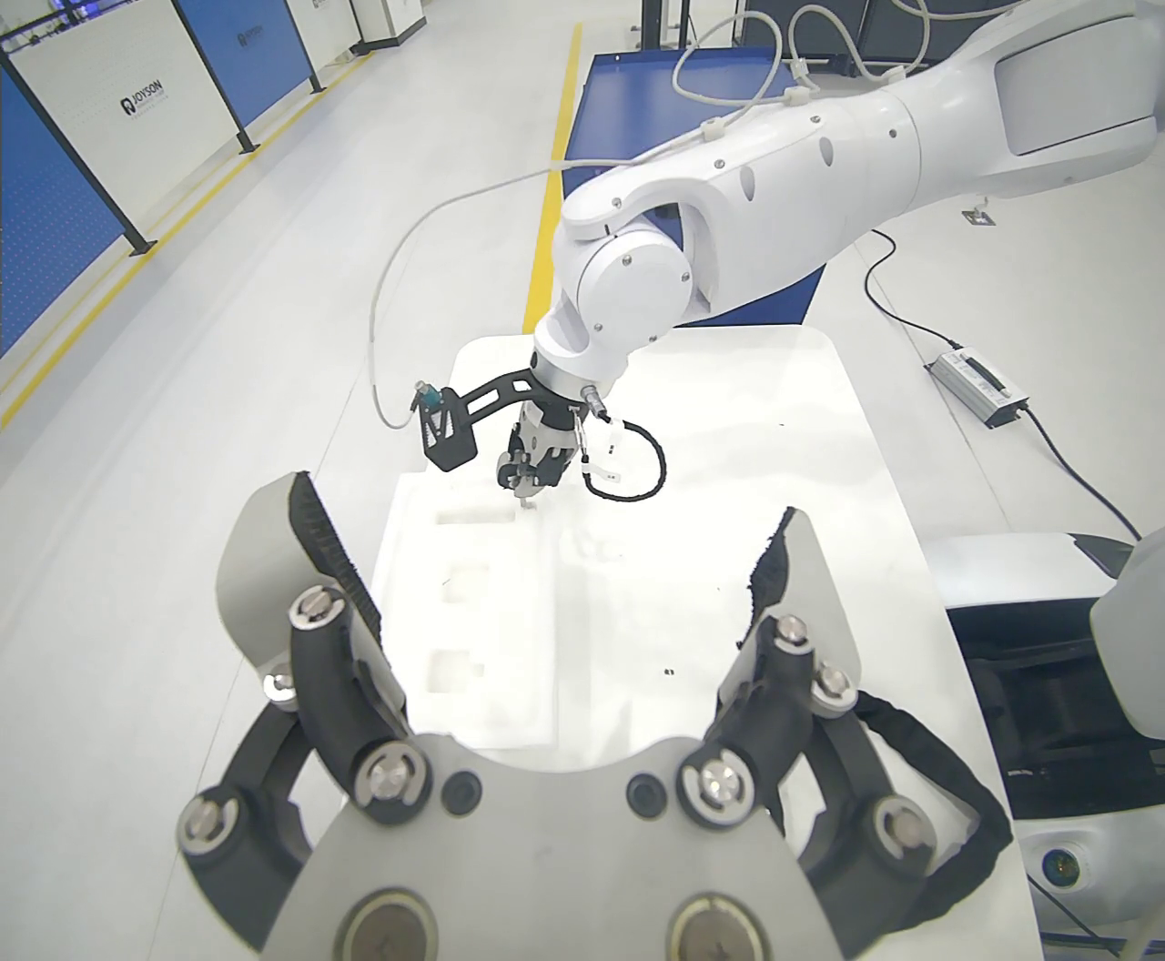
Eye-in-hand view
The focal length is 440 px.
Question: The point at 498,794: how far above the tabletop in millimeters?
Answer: 398

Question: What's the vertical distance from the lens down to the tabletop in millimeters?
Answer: 470

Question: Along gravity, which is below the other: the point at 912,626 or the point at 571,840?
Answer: point at 912,626

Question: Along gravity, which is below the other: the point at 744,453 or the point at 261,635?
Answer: point at 744,453

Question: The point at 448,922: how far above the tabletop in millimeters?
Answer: 404

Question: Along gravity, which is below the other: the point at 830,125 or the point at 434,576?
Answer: point at 434,576

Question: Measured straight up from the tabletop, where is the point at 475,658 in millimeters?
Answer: 33

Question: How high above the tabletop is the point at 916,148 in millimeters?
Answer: 366

